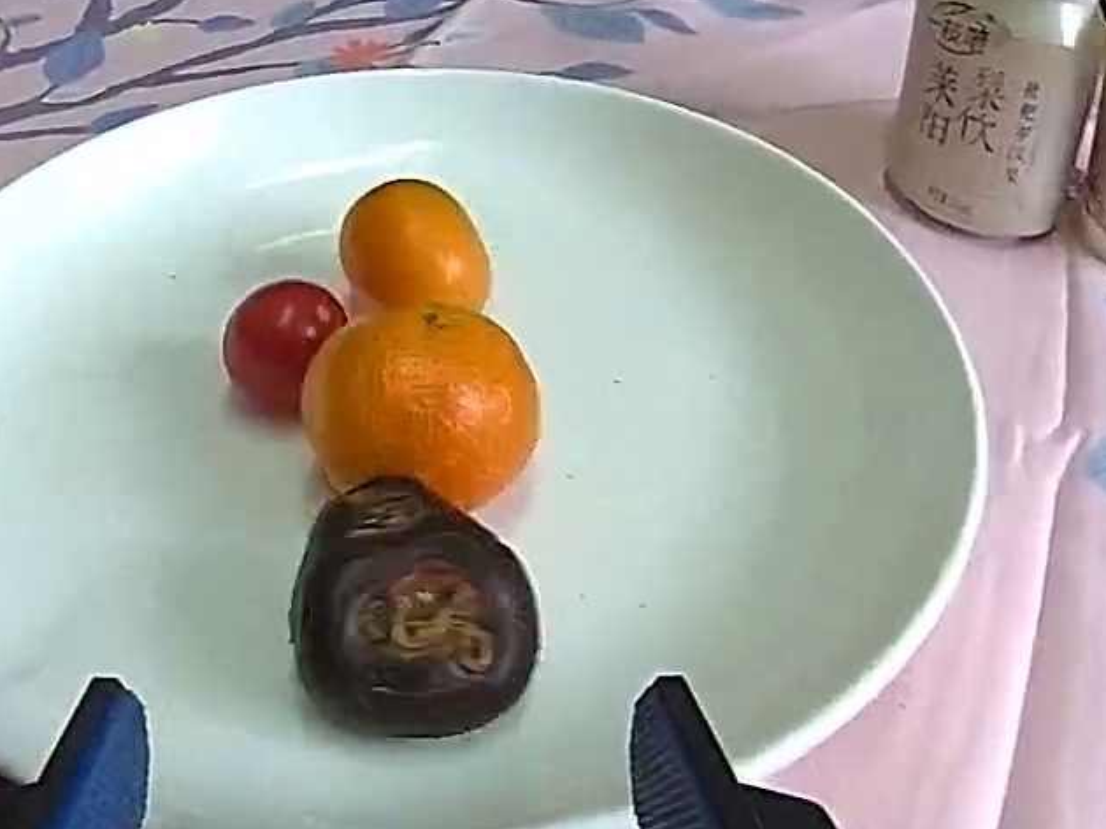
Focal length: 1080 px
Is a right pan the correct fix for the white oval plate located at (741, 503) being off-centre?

Yes.

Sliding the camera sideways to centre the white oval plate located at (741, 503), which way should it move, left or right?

Right.

